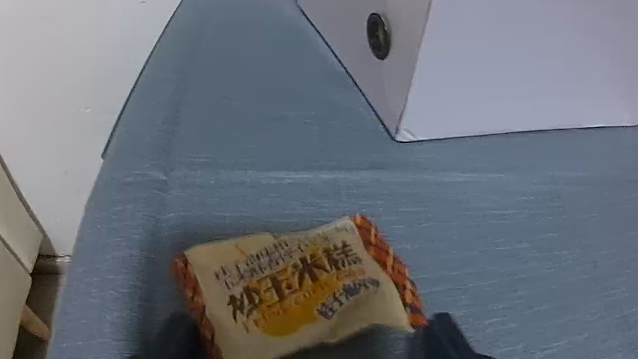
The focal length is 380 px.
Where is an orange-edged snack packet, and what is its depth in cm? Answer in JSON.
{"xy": [297, 294], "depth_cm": 11.5}
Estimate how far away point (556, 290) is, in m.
0.143
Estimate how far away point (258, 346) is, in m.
0.105
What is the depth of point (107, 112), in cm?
46.2
